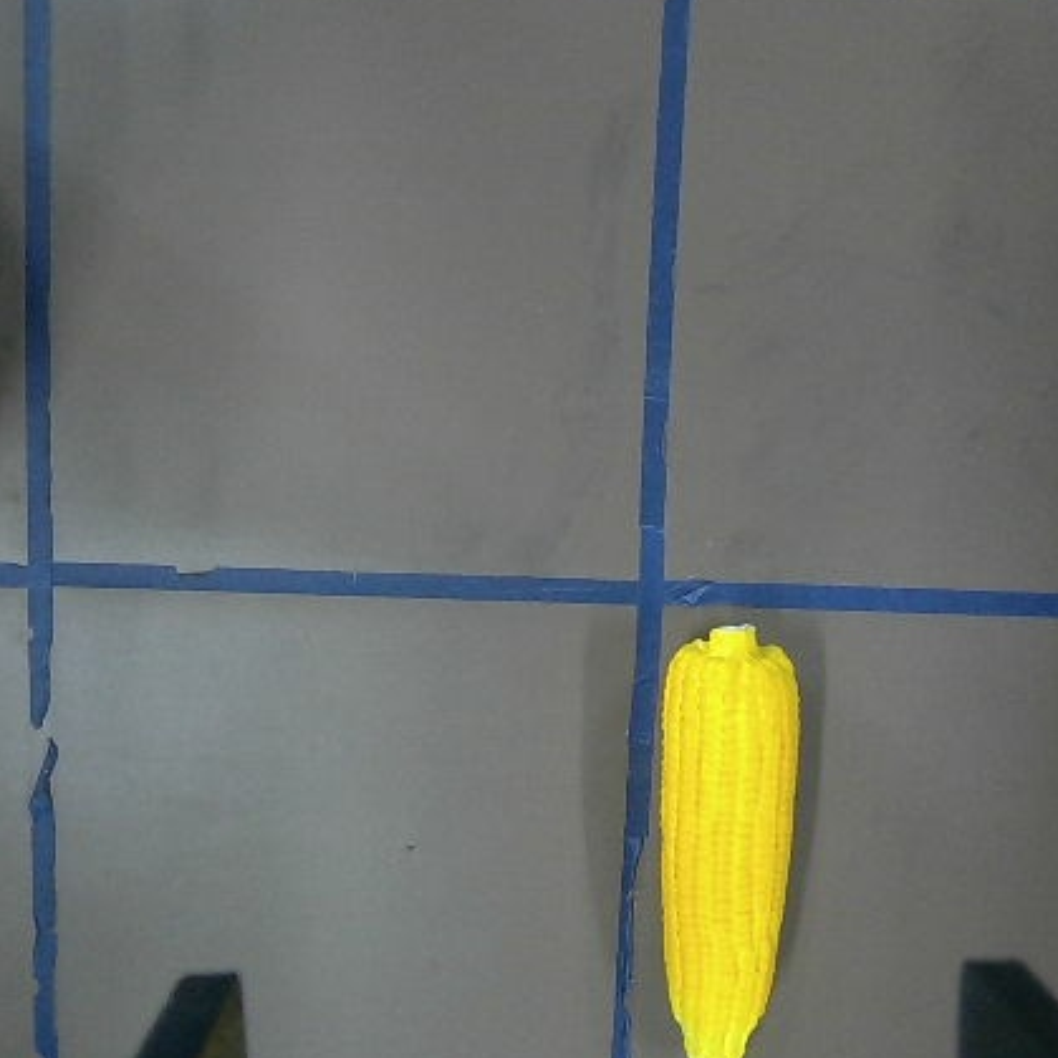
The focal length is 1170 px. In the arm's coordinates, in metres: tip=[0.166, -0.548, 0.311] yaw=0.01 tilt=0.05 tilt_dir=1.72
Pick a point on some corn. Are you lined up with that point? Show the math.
Corn: pixel (731, 725)
Going straight down, the gripper lands at: (550, 671)
Gap right in the picture ≈ 0.064 m
Gap up in the picture ≈ -0.015 m
Picture right, in the arm's axes = (cos(yaw), sin(yaw)) = (cos(0.01), sin(0.01)) = (1.000, 0.010)
Picture up, in the arm's axes = (-sin(yaw), cos(yaw)) = (-0.010, 1.000)
Move = gap right × picture right + gap up × picture up = 0.064 × (1.000, 0.010) + (-0.015) × (-0.010, 1.000) = (0.064, -0.014) m
Goal = tip + move = (0.166, -0.548) + (0.064, -0.014) = (0.230, -0.562) m
Distance to move = √(0.064² + (-0.014)²) = 0.066 m
Lined up (within 0.02 m)? 0.066 ≥ 0.02, so no
